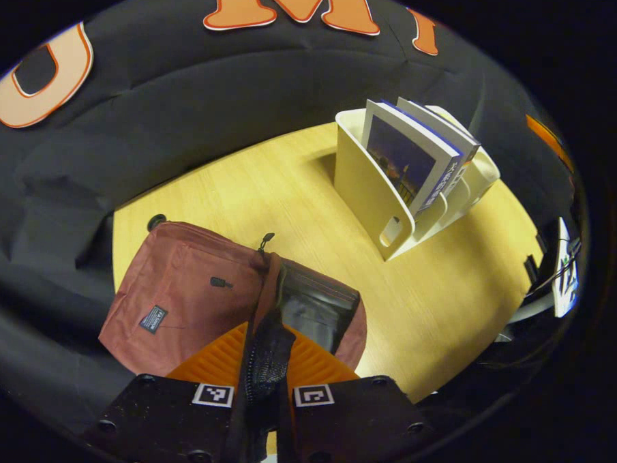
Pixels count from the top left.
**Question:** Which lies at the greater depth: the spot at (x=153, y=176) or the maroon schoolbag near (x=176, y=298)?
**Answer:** The spot at (x=153, y=176)

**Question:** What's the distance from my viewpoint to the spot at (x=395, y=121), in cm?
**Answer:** ~26.1cm

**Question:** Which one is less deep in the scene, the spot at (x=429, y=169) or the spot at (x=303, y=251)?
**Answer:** The spot at (x=429, y=169)

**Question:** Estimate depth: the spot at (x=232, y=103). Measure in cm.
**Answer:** ~34.3cm

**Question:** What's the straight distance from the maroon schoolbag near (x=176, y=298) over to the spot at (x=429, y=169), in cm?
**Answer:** ~41.7cm

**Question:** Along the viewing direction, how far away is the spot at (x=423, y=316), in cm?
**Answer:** ~35.2cm

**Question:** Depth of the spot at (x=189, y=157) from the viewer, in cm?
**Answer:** ~43.4cm

